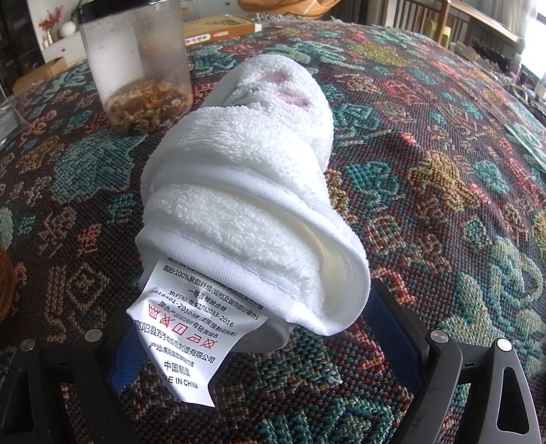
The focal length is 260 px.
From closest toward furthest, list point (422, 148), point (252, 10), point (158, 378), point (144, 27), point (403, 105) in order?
point (158, 378) < point (144, 27) < point (422, 148) < point (403, 105) < point (252, 10)

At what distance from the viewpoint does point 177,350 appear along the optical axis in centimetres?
6.4

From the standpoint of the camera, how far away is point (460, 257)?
0.397 feet

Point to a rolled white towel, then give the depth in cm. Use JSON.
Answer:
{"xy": [249, 201], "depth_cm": 6.6}

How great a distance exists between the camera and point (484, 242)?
125mm

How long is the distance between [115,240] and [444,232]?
7.46 inches

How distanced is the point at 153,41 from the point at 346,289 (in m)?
0.188

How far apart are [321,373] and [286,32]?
0.449 metres

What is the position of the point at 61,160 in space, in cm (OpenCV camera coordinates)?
(-18.6, -5.2, 16.9)

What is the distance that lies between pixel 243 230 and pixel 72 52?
10.113 feet

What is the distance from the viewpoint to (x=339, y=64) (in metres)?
0.263

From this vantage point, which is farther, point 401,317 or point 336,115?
point 336,115

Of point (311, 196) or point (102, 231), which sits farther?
point (102, 231)

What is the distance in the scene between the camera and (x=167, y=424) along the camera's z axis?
77mm

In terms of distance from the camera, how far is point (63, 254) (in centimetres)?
11.9

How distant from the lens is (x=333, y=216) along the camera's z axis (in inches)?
2.70

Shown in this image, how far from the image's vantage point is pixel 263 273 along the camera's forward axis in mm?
63

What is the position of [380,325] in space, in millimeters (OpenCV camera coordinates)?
(40, 38, 85)
